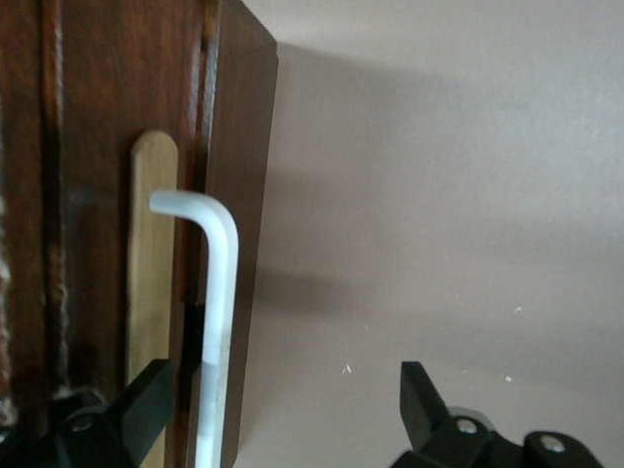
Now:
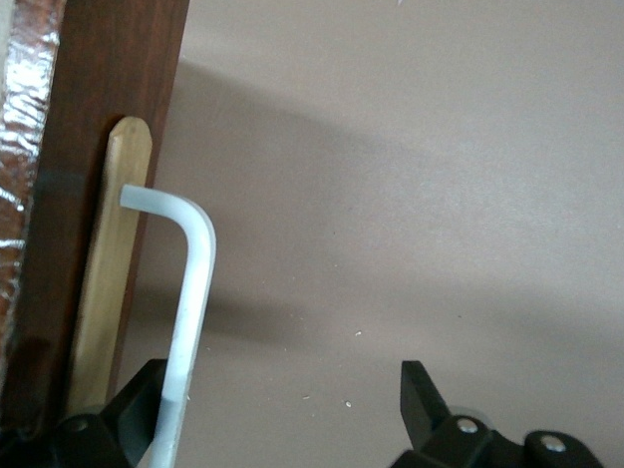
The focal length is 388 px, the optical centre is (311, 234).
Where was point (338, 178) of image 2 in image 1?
[493, 151]
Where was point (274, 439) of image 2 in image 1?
hidden
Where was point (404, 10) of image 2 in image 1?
out of view
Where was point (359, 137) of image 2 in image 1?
[515, 105]
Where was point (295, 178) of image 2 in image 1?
[446, 156]
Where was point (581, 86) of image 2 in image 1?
out of view
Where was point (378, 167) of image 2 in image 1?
[538, 135]
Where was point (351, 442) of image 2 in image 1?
[513, 413]
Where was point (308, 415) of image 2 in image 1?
[467, 387]
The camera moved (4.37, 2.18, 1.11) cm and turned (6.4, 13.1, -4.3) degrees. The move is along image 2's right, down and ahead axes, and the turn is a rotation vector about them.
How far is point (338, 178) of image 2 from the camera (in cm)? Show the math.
In image 1: (493, 151)
Lens distortion: small
Corrected for the turn = (493, 151) rotated by (-6.4, -13.1, 4.3) degrees = (395, 209)
Parallax in x = 395 - 338 = 57 px
Pixels from centre = 395 - 311 = 84 px
Depth = (focal length * move right - pixels from centre * move ahead) / parallax = (388 * 4.37 - 84 * 1.11) / 57 = (1695.56 - 93.24) / 57 = 1602.32 / 57 = 28.1 cm
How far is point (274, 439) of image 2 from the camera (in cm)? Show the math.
In image 1: hidden, so can't triangulate
Depth ≈ 28.8 cm
